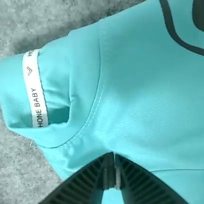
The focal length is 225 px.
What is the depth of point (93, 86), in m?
0.15
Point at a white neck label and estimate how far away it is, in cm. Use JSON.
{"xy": [35, 90], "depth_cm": 14.4}
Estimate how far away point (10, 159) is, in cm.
19.1
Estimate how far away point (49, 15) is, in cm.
15.8
